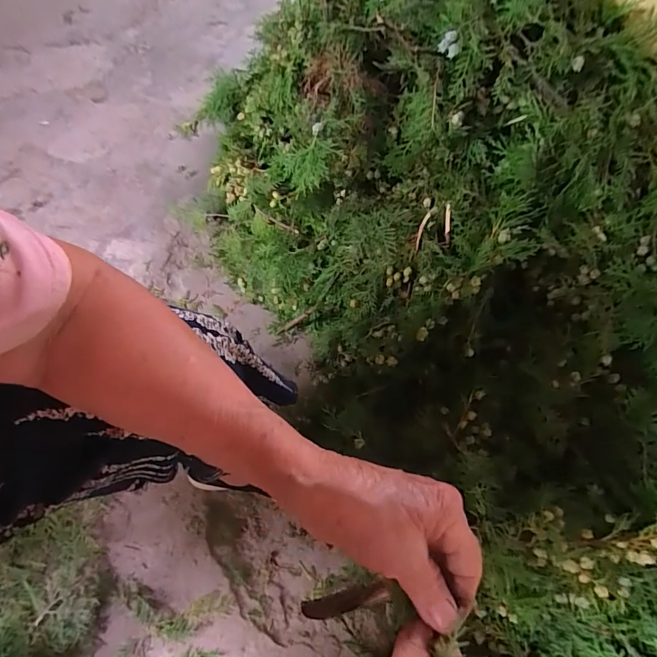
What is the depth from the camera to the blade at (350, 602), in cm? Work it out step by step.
Edge pixels: (302, 615), (388, 587)
Actual size parallel to the image plane ≈ 6.1 cm
Apparent size = √((388 − 302)² + (615 − 587)²) = 90 px
Focal length ≈ 430 px
Depth = focal length × actual size / apparent size = 430 × 6.1 / 90 = 29.1 cm
